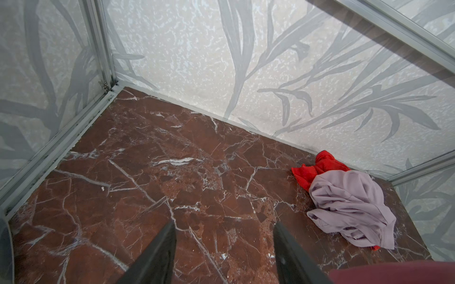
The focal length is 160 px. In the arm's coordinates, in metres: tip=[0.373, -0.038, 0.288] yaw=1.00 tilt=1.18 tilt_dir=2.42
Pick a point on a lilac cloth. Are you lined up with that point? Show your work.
Lilac cloth: at (349, 204)
Spot straight below the gripper: (172, 267)
Error right in the image ≈ 0.385 m
Error up in the image ≈ 0.114 m
Image right, in the arm's axes = (cos(yaw), sin(yaw)) = (cos(1.00), sin(1.00)) = (0.540, 0.841)
Image up, in the arm's axes = (-sin(yaw), cos(yaw)) = (-0.841, 0.540)
Move = error right × image right + error up × image up = 0.385 × (0.540, 0.841) + 0.114 × (-0.841, 0.540) = (0.112, 0.385) m
Target = tip + move = (0.373, -0.038) + (0.112, 0.385) = (0.485, 0.347) m
Length of the move = √(0.112² + 0.385²) = 0.401 m
Lined up (within 0.02 m)? 0.401 ≥ 0.02, so no
